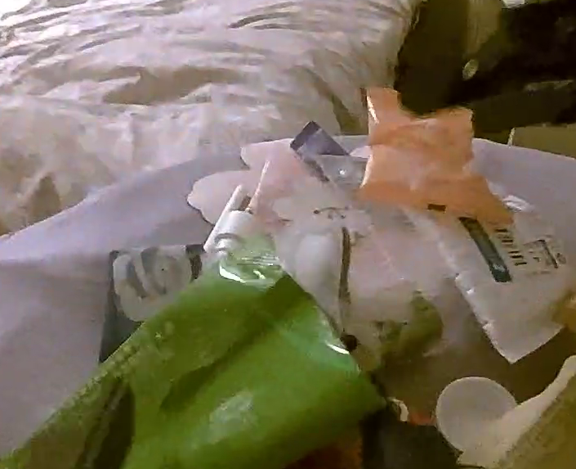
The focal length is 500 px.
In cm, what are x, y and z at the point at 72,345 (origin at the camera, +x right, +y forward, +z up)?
(-9.6, 20.7, -4.9)

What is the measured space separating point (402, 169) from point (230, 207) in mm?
112

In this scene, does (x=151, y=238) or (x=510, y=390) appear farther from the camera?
(x=151, y=238)

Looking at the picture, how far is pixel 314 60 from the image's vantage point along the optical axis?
69.8cm

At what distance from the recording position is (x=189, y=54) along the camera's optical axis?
657mm

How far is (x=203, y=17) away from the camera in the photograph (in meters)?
0.95

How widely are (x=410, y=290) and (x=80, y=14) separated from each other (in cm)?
123.1

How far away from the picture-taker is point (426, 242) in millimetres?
269

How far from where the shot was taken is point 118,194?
0.30 meters

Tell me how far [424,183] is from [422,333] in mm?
63

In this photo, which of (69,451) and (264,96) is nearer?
(69,451)

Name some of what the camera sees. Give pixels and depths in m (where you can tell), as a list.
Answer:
- bed [91,44]
- white cup [479,412]: 0.180 m
- crumpled green bag [221,396]
- cream carton [564,421]: 0.160 m

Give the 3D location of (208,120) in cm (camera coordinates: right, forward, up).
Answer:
(-8.4, 53.1, 12.3)

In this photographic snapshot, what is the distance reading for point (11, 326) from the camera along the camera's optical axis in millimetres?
209

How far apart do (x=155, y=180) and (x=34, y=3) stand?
1.43 meters

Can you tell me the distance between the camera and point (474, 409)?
18.1cm

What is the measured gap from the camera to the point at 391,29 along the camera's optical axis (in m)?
1.00

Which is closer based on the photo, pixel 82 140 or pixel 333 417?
pixel 333 417
